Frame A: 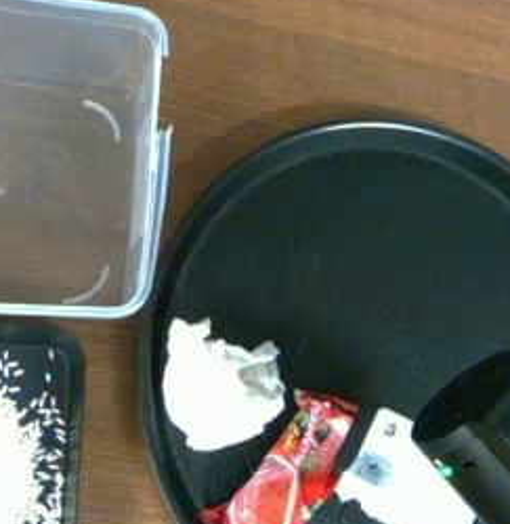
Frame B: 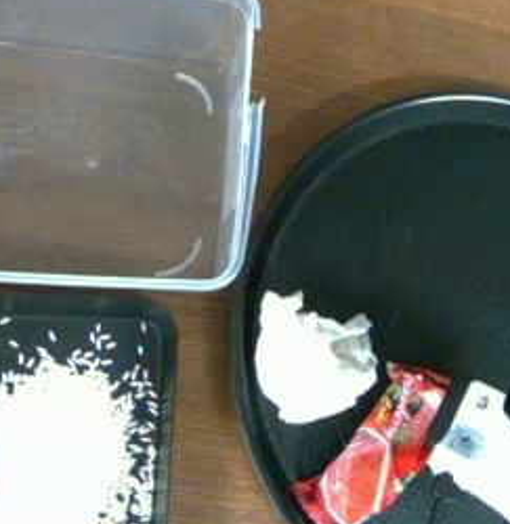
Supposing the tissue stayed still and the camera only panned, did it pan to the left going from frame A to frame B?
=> yes
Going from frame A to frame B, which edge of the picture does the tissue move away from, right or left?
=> left
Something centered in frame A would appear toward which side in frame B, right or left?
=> right
